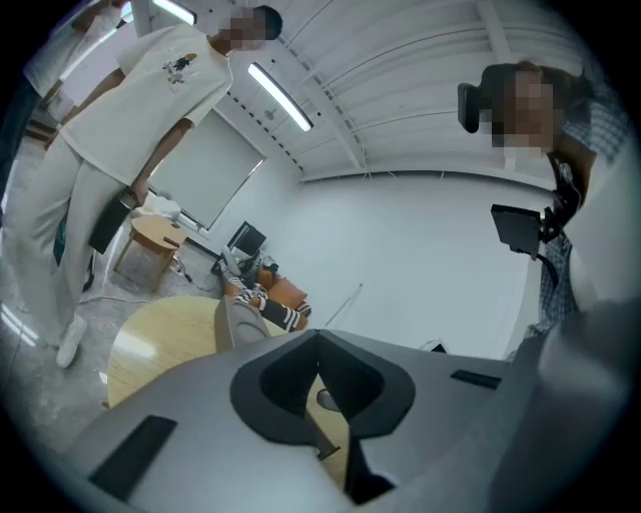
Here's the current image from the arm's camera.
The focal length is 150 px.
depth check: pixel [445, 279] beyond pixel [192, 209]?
no
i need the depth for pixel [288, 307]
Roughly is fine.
~1.5 meters
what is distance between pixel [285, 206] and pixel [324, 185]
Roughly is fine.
~1.1 meters
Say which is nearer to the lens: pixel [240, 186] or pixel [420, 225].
pixel [420, 225]
